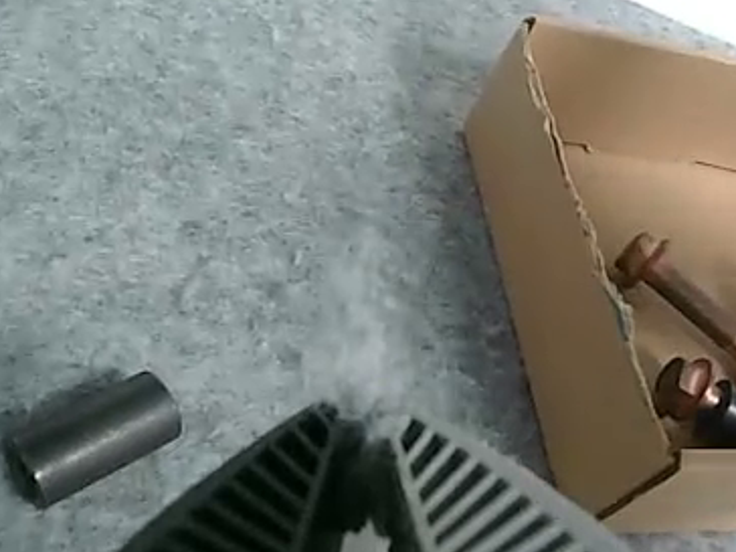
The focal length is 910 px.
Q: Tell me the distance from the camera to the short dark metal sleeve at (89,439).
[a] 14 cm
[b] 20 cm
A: [b] 20 cm
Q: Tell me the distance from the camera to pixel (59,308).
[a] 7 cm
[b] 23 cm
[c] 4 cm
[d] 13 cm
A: [b] 23 cm
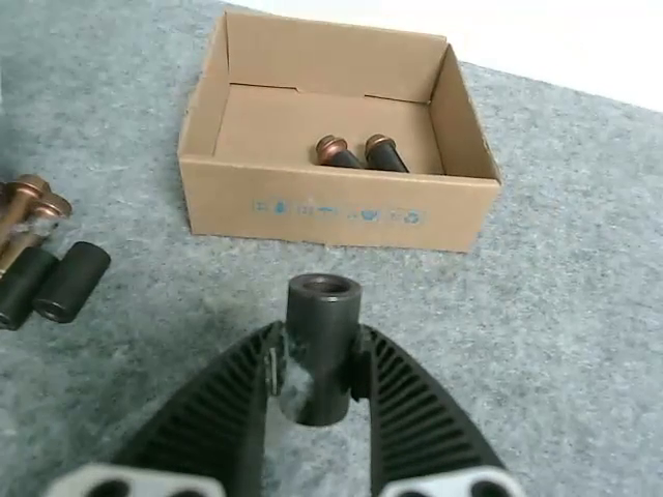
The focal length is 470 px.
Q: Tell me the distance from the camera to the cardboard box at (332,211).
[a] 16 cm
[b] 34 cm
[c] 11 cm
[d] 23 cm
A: [d] 23 cm
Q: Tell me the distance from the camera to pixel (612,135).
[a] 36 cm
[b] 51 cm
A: [a] 36 cm
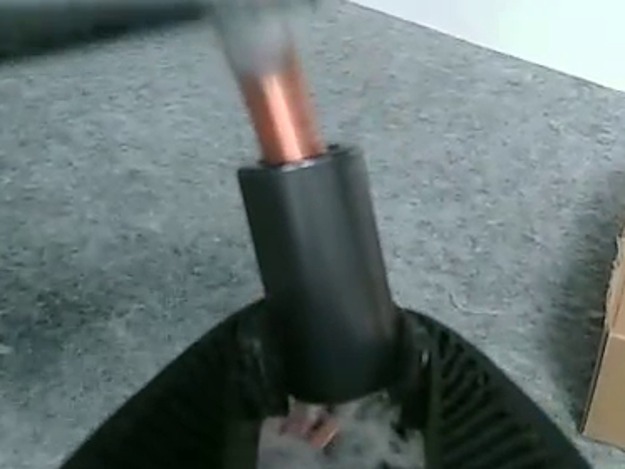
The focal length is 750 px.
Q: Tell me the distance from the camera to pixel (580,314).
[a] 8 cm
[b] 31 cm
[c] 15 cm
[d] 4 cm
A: [b] 31 cm
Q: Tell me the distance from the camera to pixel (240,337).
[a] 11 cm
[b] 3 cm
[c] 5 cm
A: [a] 11 cm
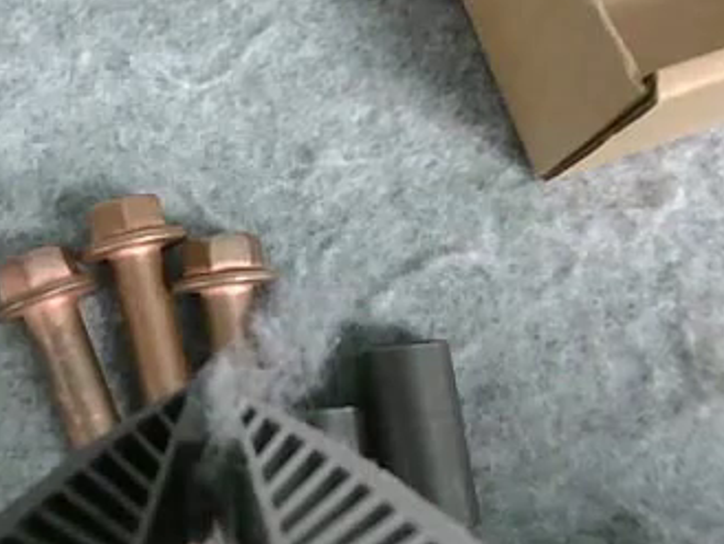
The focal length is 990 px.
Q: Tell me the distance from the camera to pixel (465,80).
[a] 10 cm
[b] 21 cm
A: [b] 21 cm
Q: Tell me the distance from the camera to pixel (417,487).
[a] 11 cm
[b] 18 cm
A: [b] 18 cm
